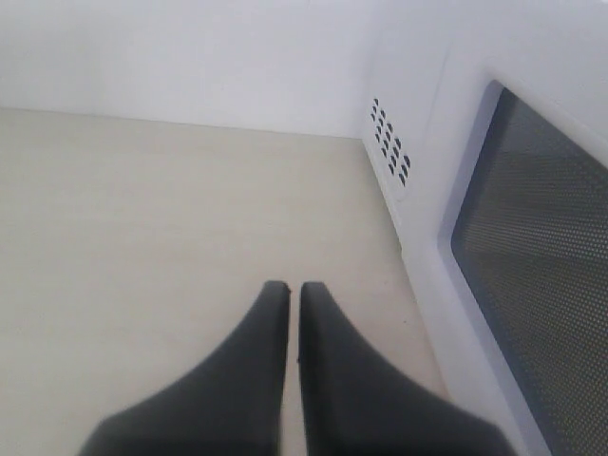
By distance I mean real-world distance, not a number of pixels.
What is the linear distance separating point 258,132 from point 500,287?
1.497 ft

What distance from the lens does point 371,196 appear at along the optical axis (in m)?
0.545

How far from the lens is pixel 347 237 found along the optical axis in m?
0.469

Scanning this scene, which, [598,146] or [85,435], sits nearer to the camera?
[598,146]

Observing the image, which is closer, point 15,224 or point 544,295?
point 544,295

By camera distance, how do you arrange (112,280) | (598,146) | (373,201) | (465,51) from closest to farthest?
1. (598,146)
2. (465,51)
3. (112,280)
4. (373,201)

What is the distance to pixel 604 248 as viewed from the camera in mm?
203

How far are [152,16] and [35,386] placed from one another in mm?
440

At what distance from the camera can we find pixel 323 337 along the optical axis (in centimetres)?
8.7

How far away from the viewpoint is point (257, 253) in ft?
1.429

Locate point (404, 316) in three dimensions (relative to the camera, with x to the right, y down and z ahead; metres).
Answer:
(0.083, 0.089, 0.382)

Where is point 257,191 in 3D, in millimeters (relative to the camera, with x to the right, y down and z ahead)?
(-50, -18, 529)

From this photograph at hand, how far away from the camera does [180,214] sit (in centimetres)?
47.7

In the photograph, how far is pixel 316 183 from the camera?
1.828 feet

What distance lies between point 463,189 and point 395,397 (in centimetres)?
28.5

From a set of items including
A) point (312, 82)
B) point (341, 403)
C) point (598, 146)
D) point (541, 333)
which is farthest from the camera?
point (312, 82)

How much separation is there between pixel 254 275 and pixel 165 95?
33.6 centimetres

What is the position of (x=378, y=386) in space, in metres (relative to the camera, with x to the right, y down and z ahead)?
(0.011, 0.027, 0.070)

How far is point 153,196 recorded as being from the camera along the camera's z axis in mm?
501

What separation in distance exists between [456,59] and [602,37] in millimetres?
151

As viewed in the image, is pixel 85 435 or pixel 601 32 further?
pixel 85 435

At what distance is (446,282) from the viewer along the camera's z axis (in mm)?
330

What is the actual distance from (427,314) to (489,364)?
9.6cm
